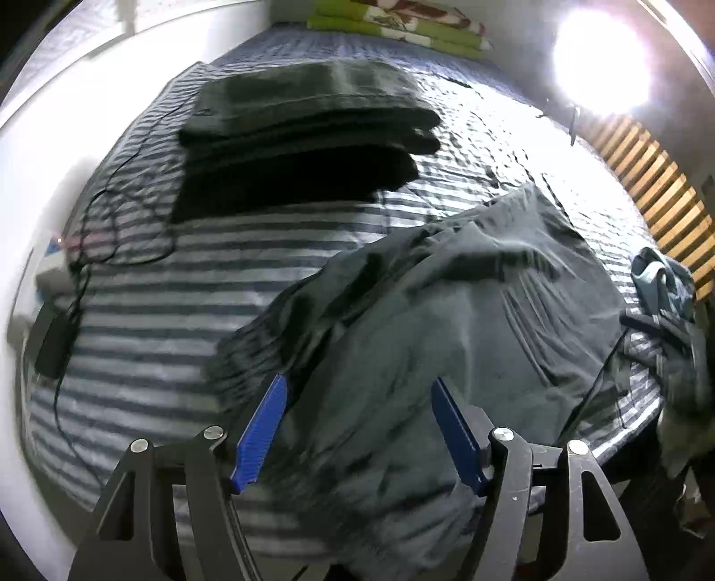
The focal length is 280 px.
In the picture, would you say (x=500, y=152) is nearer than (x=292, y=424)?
No

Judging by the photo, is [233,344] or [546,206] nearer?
[233,344]

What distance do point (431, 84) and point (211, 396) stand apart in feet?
2.38

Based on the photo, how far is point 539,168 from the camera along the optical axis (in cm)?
37.6

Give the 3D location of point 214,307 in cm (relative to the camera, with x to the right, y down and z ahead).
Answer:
(-12.8, 0.3, 22.5)

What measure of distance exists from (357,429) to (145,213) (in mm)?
343

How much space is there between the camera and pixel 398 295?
0.711ft

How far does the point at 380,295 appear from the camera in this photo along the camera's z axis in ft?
0.71

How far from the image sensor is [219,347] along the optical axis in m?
0.21

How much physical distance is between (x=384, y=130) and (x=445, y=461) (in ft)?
0.93

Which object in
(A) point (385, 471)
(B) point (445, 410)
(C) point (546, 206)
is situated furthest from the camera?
(C) point (546, 206)

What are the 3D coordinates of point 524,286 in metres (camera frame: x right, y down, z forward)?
(0.179, -0.019, 0.254)

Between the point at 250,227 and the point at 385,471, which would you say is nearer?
the point at 385,471

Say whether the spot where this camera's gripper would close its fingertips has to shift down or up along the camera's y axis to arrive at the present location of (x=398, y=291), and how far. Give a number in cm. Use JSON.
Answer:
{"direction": "up", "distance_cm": 4.5}

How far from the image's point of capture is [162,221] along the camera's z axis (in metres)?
0.25

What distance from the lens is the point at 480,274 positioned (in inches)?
9.59

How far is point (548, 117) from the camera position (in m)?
0.61

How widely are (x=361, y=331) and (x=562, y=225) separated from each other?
346 mm

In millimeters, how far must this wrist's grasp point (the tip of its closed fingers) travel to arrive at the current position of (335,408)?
62

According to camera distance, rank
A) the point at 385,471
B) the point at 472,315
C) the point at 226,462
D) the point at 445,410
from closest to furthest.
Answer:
the point at 226,462
the point at 445,410
the point at 385,471
the point at 472,315

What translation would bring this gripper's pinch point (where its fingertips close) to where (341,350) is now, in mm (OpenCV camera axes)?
(-11, -2, 63)

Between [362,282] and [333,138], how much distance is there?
136 millimetres

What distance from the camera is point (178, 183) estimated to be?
281 millimetres

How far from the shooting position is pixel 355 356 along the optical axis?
0.19m

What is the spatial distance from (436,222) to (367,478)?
0.23m

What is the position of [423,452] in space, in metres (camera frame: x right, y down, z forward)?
(0.048, 0.106, 0.171)

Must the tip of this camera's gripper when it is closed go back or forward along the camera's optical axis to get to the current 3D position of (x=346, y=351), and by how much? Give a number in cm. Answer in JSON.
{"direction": "forward", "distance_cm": 6.3}
